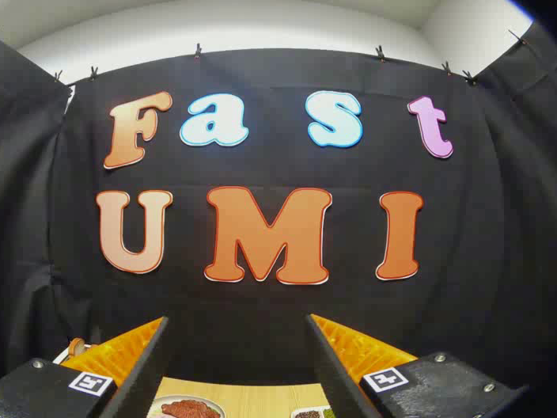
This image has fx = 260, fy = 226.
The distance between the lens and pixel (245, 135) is 76.9 cm.
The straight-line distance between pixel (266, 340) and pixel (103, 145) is 98.1 cm.
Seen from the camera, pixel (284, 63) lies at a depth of 79.9 cm.
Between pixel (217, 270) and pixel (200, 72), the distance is 80.3 cm.
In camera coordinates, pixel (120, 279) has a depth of 74.4 cm.
